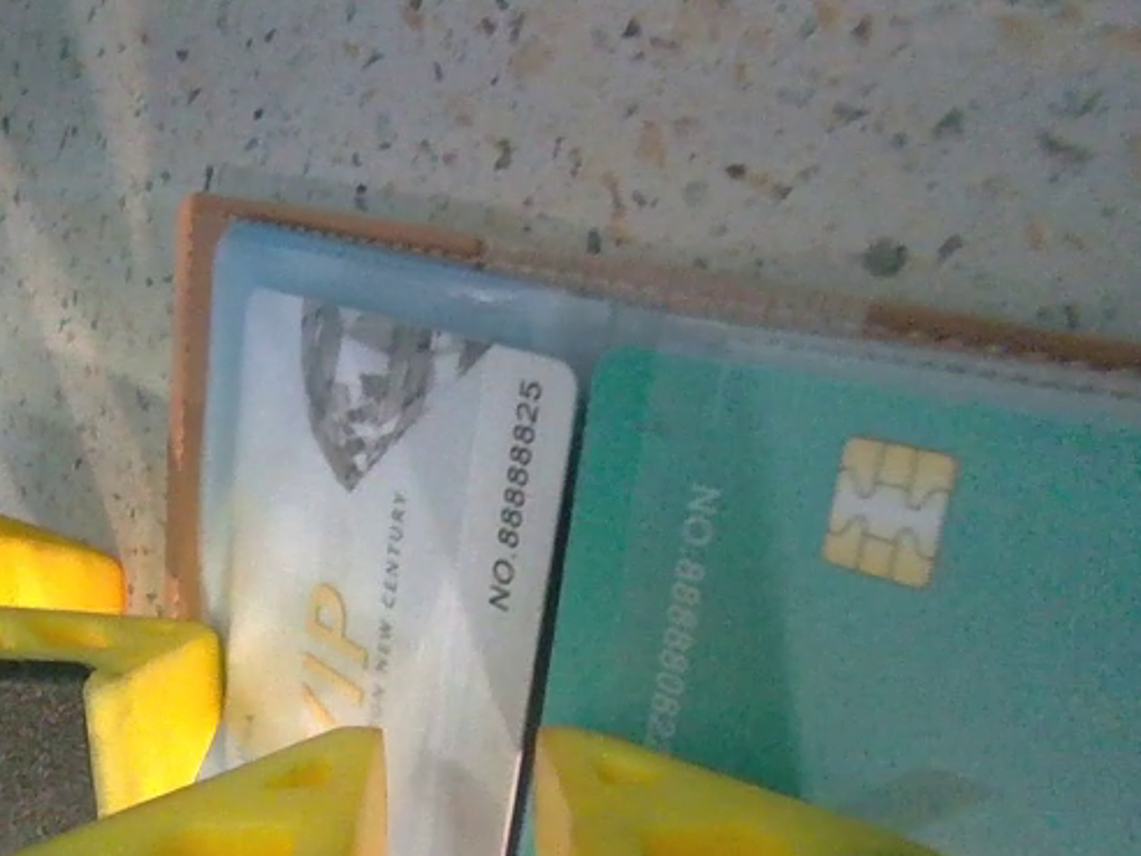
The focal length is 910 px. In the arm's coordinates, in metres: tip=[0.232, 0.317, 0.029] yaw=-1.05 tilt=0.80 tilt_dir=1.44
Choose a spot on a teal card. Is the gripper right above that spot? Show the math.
Teal card: pixel (815, 639)
Spot straight below the gripper: (521, 744)
Gap right in the picture ≈ 0.033 m
Gap up in the picture ≈ 0.017 m
Picture right, in the arm's axes = (cos(yaw), sin(yaw)) = (cos(-1.05), sin(-1.05)) = (0.498, -0.867)
Picture up, in the arm's axes = (-sin(yaw), cos(yaw)) = (0.867, 0.498)
Move = gap right × picture right + gap up × picture up = 0.033 × (0.498, -0.867) + 0.017 × (0.867, 0.498) = (0.031, -0.020) m
New position = tip + move = (0.232, 0.317) + (0.031, -0.020) = (0.263, 0.297) m
Length of the move = √(0.031² + (-0.020)²) = 0.037 m
Lined up (within 0.02 m)? 0.037 ≥ 0.02, so no
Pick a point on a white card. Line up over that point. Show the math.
White card: pixel (400, 543)
Spot straight below the gripper: (521, 744)
Gap right in the picture ≈ -0.015 m
Gap up in the picture ≈ 0.021 m
Picture right, in the arm's axes = (cos(yaw), sin(yaw)) = (cos(-1.05), sin(-1.05)) = (0.498, -0.867)
Picture up, in the arm's axes = (-sin(yaw), cos(yaw)) = (0.867, 0.498)
Move = gap right × picture right + gap up × picture up = -0.015 × (0.498, -0.867) + 0.021 × (0.867, 0.498) = (0.011, 0.023) m
New position = tip + move = (0.232, 0.317) + (0.011, 0.023) = (0.243, 0.340) m
Length of the move = √(0.011² + 0.023²) = 0.025 m
Already lined up (within 0.02 m)? 0.025 ≥ 0.02, so no
